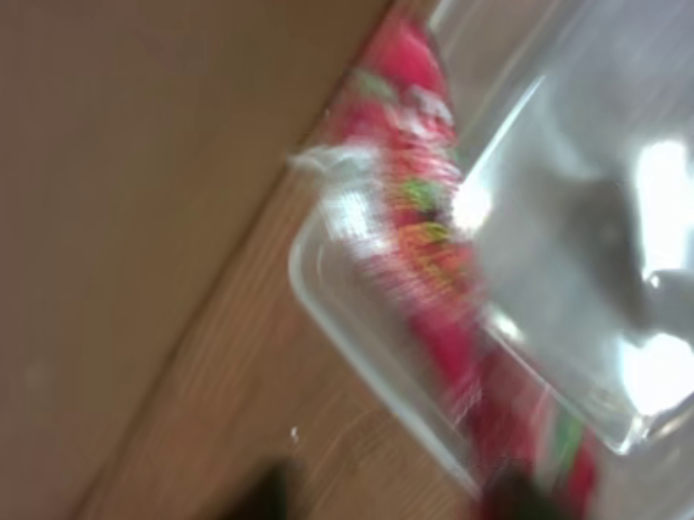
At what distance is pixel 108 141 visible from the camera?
286 mm

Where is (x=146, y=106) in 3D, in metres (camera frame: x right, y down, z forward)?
(-0.096, -0.074, 0.285)

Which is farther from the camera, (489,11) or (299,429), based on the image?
(299,429)

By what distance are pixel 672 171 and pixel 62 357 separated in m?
0.37

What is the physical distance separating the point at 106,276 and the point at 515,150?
0.818ft

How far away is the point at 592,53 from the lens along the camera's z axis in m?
0.28

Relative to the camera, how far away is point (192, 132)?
317 millimetres

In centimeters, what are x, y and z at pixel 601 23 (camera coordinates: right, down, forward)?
(12.7, -11.8, 27.6)

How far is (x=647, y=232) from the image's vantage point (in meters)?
0.27

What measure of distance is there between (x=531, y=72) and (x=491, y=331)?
0.14 meters

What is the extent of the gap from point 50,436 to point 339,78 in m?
0.34

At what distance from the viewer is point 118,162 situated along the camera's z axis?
298 mm

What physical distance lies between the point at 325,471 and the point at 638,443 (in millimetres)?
209

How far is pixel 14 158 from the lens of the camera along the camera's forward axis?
10.20 inches

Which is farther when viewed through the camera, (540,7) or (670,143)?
(540,7)

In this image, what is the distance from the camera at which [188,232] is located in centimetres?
37.7

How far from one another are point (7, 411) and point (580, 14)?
41.4 centimetres

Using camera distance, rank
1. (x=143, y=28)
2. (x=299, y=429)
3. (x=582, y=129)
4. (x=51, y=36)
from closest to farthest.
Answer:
(x=51, y=36)
(x=143, y=28)
(x=582, y=129)
(x=299, y=429)

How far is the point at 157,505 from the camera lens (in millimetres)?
502

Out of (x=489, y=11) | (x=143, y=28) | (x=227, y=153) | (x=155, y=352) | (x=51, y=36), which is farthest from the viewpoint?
(x=155, y=352)

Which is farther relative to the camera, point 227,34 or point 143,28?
point 227,34

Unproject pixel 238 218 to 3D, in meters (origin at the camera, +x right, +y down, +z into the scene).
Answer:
(-0.074, -0.028, 0.402)

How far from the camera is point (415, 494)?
1.163ft
